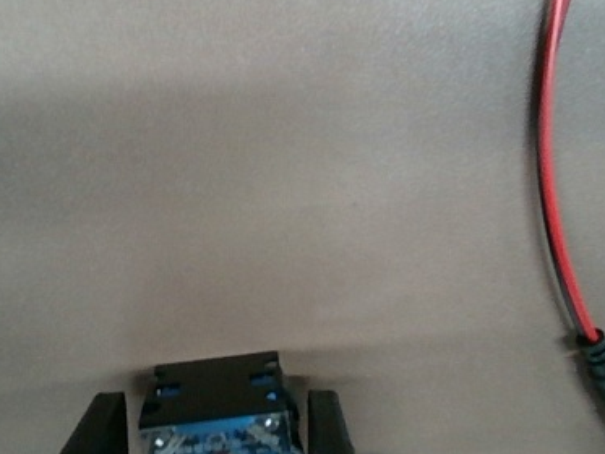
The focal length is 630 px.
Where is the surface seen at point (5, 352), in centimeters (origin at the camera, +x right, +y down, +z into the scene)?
(-7.5, 3.2, 15.6)

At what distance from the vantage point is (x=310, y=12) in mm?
142

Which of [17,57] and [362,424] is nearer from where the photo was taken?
[17,57]

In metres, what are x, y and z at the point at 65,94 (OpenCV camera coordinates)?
(-0.055, -0.031, 0.140)

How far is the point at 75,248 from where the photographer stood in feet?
0.493

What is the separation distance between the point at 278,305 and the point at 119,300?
4.0 centimetres

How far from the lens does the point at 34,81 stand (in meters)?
0.139

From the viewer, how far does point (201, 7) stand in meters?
0.139

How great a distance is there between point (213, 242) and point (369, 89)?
0.172 feet

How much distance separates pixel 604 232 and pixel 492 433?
62 mm

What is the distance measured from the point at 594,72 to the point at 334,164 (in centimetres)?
6.6

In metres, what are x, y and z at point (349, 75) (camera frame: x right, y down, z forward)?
(0.011, -0.036, 0.147)

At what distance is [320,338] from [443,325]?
0.032 meters

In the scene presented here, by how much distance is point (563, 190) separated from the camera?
6.34 inches

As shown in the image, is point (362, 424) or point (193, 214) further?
point (362, 424)

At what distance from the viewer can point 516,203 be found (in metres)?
0.160

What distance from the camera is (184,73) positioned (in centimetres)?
14.2

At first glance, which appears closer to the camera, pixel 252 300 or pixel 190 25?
pixel 190 25

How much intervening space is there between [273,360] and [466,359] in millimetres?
51

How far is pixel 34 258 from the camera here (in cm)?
15.0

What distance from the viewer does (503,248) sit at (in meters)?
0.163
